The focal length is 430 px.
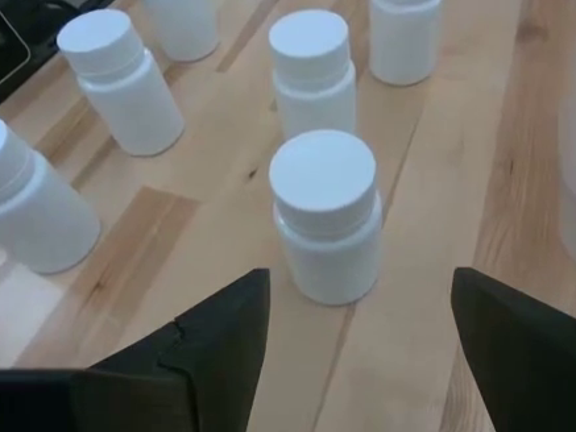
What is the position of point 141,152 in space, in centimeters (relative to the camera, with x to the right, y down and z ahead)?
(-8.4, -3.7, 25.3)

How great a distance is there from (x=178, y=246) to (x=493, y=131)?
0.180 meters

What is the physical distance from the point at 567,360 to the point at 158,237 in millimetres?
194

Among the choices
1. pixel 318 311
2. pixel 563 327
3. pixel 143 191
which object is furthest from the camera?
pixel 143 191

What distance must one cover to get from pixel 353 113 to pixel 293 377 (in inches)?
5.06

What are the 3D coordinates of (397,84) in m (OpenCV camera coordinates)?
(0.068, -0.081, 0.261)

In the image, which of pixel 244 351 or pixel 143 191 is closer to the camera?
pixel 244 351

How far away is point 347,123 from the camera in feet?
0.704

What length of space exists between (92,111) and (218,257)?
150mm

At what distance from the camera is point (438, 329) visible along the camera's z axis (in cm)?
17.4

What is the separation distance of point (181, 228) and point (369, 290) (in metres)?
0.101

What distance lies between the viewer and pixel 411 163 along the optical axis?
0.225 m

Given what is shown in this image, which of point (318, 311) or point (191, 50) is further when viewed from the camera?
point (191, 50)

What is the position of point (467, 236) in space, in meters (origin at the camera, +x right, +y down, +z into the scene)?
(0.085, 0.010, 0.196)

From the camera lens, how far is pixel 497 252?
18.9cm

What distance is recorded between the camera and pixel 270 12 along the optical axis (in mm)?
327

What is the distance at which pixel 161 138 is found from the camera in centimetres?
25.1

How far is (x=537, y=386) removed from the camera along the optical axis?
6.8 cm

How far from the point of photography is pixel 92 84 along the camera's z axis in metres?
0.217

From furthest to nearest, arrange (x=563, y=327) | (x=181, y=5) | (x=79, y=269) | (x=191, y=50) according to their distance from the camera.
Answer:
(x=191, y=50) > (x=181, y=5) > (x=79, y=269) > (x=563, y=327)

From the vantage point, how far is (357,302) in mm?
187

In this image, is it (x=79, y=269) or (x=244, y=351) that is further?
(x=79, y=269)

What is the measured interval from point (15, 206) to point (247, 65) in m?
0.171
